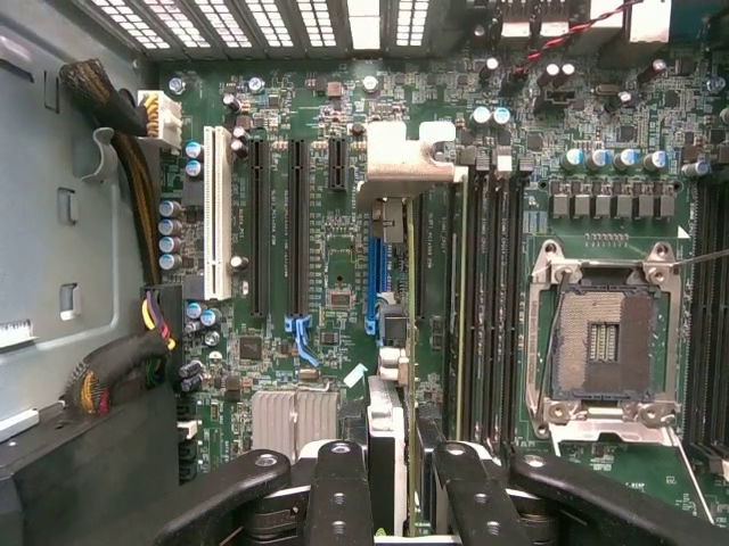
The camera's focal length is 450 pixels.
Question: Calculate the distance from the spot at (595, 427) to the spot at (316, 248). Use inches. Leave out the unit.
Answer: 6.5

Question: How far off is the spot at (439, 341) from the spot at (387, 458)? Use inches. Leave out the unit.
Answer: 4.6

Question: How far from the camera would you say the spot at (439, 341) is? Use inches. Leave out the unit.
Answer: 9.1

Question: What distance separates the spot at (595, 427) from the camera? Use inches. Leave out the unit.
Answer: 8.7

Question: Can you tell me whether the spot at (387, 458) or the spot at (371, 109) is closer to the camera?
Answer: spot at (387, 458)

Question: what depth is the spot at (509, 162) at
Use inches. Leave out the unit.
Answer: 8.2

